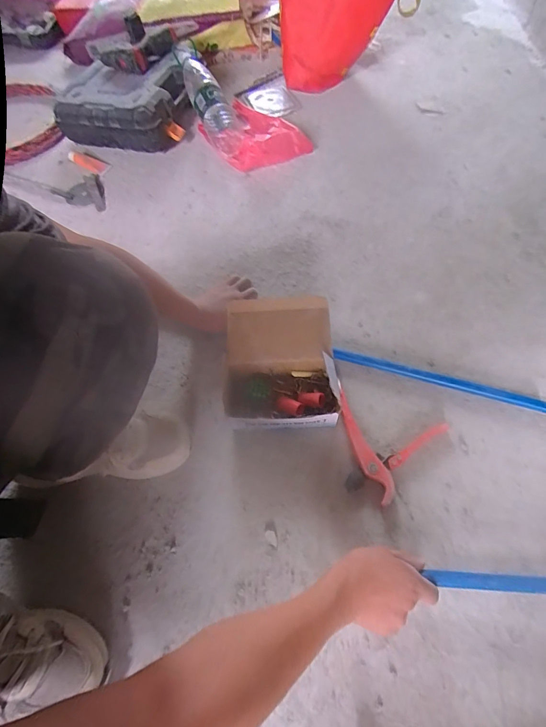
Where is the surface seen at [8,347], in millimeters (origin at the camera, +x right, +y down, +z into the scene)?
(-140, -8, 193)

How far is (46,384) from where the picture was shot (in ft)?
0.682

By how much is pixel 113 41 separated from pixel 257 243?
1.027m

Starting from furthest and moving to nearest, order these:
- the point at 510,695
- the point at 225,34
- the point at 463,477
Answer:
the point at 225,34
the point at 463,477
the point at 510,695

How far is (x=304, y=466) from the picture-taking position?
1.997 ft

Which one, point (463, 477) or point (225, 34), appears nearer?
point (463, 477)

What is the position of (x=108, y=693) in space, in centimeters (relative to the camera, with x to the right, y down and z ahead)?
(-12.2, 24.5, 26.9)

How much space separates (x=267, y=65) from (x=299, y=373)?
1.219 m

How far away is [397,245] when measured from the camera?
2.714ft

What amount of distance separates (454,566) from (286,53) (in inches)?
56.74

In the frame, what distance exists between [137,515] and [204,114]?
102.6 cm

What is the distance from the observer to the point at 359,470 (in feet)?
1.936

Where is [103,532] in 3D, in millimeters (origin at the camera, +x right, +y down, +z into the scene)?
(-265, 263, 566)

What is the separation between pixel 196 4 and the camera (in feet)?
3.764

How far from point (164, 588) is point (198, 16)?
1.583 metres

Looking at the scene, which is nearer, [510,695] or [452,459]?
[510,695]

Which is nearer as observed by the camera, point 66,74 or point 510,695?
point 510,695

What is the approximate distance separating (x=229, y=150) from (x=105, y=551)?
990 millimetres

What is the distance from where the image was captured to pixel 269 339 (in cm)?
63.4

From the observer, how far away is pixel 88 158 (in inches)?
40.77

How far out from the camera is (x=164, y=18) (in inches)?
46.55

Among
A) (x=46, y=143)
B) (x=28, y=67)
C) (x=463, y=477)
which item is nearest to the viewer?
(x=463, y=477)

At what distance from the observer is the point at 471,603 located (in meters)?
0.497
